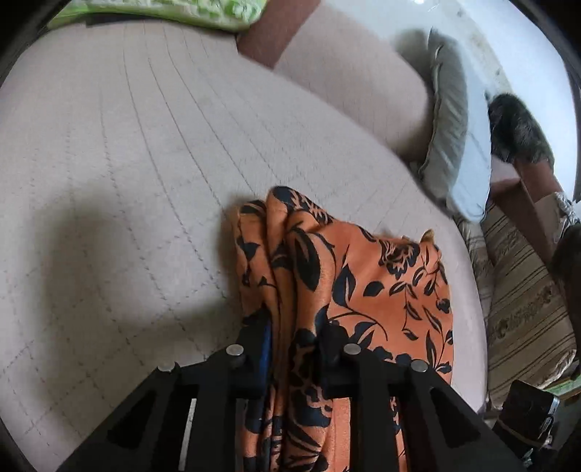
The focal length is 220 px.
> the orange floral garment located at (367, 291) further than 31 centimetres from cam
No
